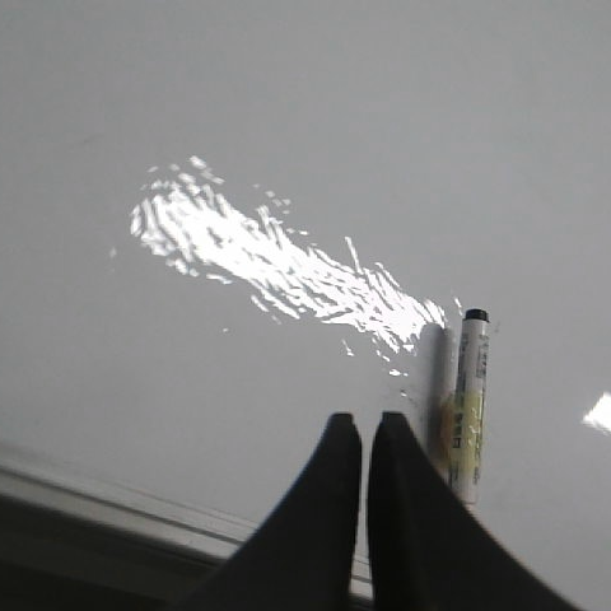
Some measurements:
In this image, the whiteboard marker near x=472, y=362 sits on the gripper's right.
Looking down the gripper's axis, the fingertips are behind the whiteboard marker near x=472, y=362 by 21.5 cm.
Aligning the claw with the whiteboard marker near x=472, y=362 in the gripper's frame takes 6.1 cm to the right and 9.4 cm down.
